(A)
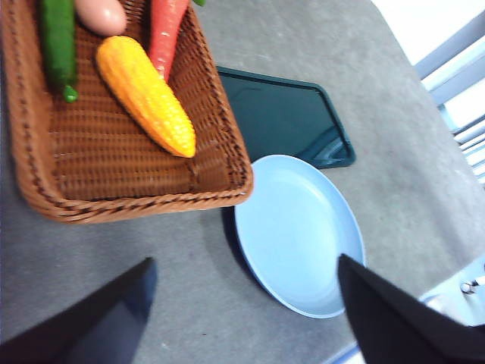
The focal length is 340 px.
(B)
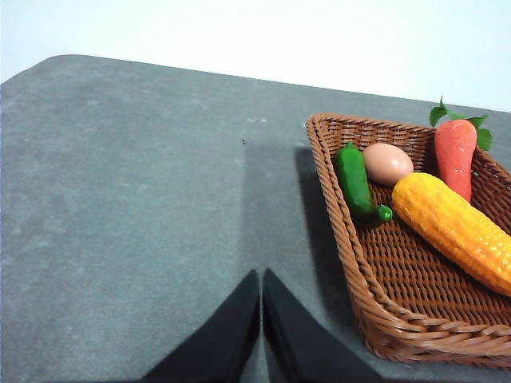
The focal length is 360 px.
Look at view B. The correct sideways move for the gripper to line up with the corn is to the right.
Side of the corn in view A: left.
